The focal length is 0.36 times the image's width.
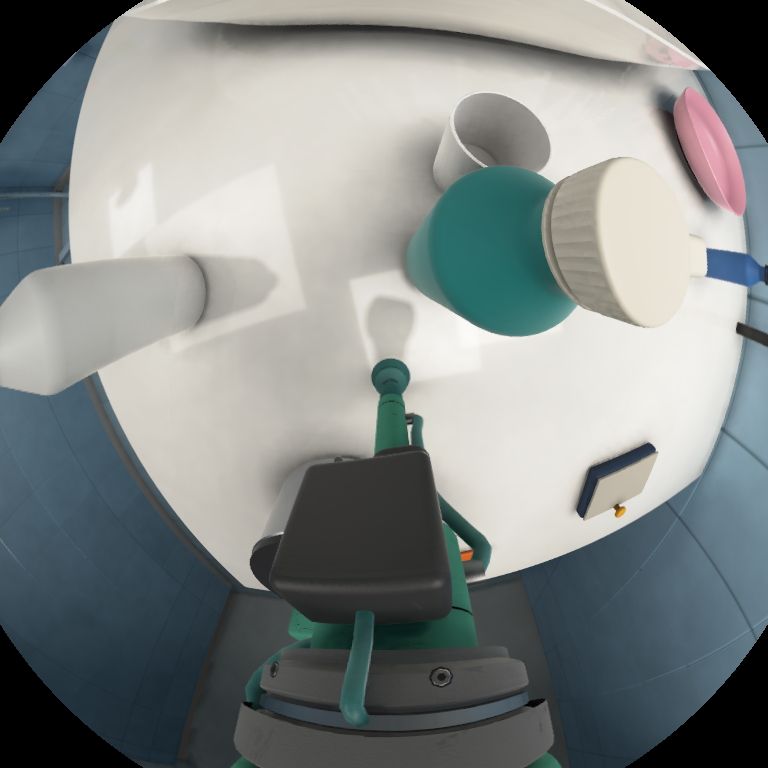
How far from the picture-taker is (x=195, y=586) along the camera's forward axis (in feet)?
5.393

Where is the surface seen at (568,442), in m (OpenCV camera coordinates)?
(0.209, 0.066, 0.256)

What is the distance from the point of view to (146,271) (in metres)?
0.126

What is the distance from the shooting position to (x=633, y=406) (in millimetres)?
239

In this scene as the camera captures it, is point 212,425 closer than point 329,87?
No

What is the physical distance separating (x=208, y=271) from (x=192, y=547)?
2.891 m

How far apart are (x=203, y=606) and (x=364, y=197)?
3221 millimetres

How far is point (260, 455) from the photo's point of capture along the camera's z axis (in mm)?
266

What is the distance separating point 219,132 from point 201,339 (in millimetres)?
203

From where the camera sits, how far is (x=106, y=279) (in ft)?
0.302

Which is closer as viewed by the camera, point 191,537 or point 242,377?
point 242,377

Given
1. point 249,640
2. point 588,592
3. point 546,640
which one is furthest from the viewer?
point 249,640

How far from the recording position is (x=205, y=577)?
1821 millimetres

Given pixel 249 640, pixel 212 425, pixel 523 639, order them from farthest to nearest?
pixel 249 640
pixel 523 639
pixel 212 425

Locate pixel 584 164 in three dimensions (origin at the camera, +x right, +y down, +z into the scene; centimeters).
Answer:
(18.5, -20.3, 14.4)

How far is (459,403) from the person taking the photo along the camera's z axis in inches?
9.36

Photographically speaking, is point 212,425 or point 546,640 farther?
point 546,640

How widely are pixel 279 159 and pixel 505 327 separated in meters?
0.218

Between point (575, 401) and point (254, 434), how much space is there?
335mm

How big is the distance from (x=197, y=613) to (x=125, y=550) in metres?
0.996

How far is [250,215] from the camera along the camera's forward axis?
0.575ft

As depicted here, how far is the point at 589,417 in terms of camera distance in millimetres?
244

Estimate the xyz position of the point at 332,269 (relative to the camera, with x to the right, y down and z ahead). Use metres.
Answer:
(-0.040, -0.088, 0.195)
